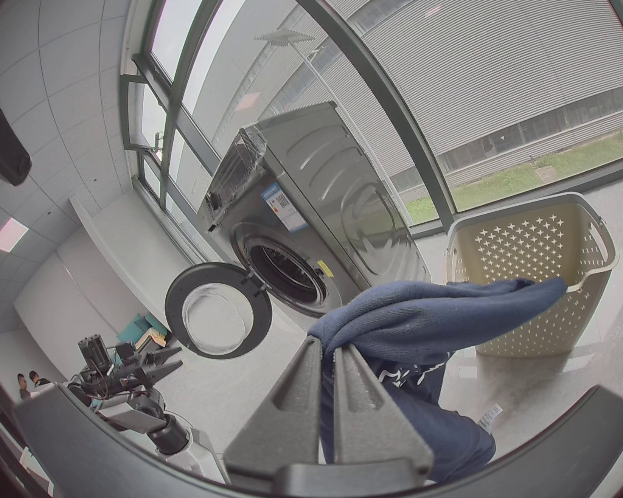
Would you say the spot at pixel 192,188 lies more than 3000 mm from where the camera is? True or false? false
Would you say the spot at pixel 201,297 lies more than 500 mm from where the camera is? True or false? true
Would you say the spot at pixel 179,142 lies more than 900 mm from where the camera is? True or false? true
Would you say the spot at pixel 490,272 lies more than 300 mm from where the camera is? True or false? true
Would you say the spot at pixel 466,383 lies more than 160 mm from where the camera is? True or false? true
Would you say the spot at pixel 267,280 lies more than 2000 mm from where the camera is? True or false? false
